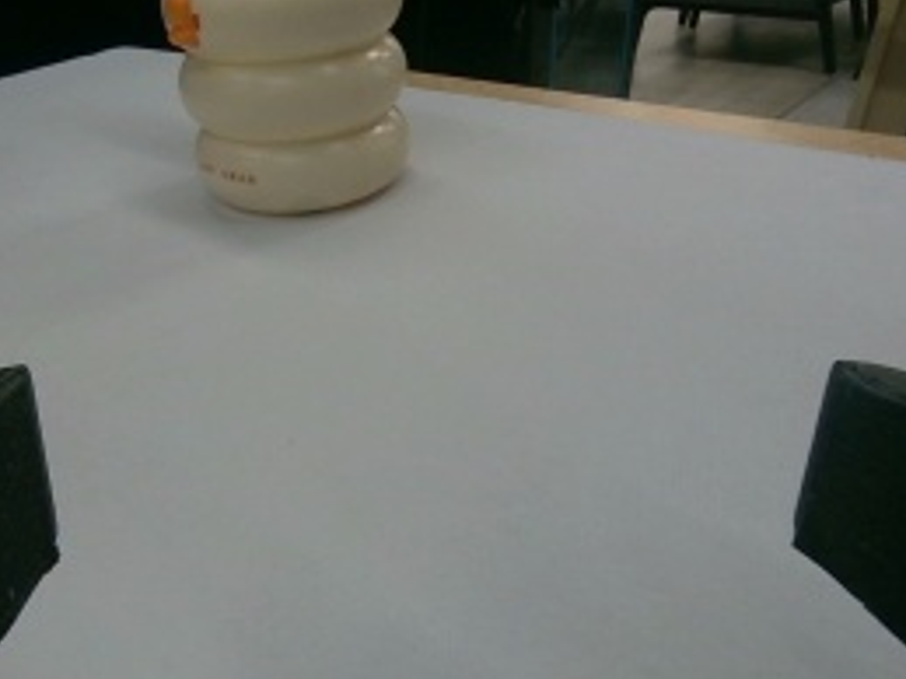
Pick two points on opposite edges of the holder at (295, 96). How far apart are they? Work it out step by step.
Real size ≈ 9.2 cm
Edge pixels: (183, 101), (397, 101)
Size in pixels = 397 - 183 = 214 px
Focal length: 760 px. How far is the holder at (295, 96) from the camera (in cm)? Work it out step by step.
Distance = focal length · real size / size in pixels = 760 · 9.2 / 214 = 32.7 cm
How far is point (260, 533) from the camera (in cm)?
18.8
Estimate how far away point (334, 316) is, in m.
0.27
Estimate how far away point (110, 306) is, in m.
0.29
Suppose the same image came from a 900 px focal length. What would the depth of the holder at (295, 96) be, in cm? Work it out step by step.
Distance = focal length · real size / size in pixels = 900 · 9.2 / 214 = 38.7 cm
